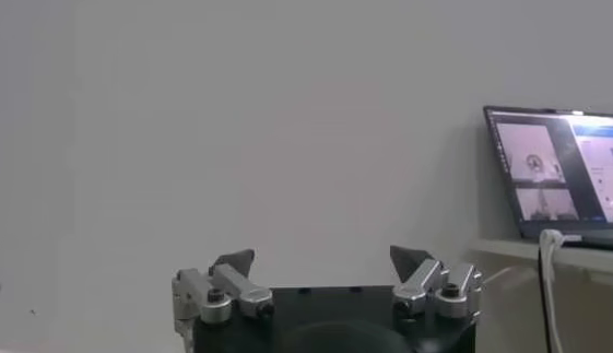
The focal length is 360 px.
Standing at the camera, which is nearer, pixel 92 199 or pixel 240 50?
pixel 92 199

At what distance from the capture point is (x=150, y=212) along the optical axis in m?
0.565

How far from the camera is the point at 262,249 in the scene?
0.593 metres

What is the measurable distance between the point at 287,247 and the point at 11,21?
1.786 ft

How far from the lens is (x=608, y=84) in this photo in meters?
0.751

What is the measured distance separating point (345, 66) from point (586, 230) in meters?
0.502

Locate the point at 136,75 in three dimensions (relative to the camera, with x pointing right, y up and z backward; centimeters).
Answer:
(-27.0, 15.9, -57.2)

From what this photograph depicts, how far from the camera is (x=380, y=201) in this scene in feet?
2.085

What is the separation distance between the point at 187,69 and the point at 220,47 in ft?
0.214

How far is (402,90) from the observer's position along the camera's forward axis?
2.155ft

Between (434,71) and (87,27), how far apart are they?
59.3cm

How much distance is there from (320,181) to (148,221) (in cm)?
28.3

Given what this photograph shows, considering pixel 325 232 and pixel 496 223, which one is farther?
pixel 496 223

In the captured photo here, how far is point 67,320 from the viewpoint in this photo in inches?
21.14

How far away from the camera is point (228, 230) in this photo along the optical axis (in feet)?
1.920

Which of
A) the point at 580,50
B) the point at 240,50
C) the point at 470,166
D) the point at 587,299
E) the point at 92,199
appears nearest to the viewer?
the point at 587,299

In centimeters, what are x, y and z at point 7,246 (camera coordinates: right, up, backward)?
(-43.6, -10.2, -52.7)

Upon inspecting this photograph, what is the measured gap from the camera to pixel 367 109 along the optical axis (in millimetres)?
641

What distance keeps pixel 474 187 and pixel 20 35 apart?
795mm

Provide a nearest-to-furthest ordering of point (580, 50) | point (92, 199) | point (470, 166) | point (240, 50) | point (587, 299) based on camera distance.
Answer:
1. point (587, 299)
2. point (92, 199)
3. point (240, 50)
4. point (470, 166)
5. point (580, 50)

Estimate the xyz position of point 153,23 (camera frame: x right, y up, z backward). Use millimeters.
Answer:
(-247, 246, -582)

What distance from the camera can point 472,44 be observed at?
691 mm
